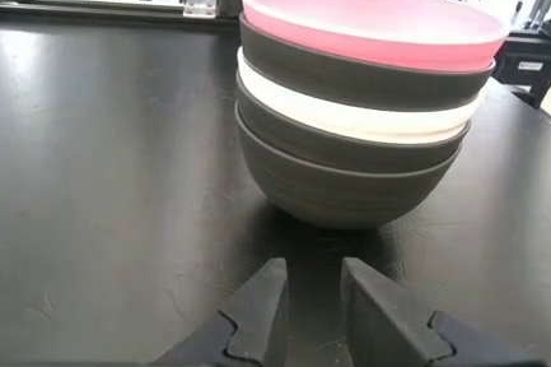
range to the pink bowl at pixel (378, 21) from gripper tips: 23.6 cm
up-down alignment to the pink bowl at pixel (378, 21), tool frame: up: 8.0 cm
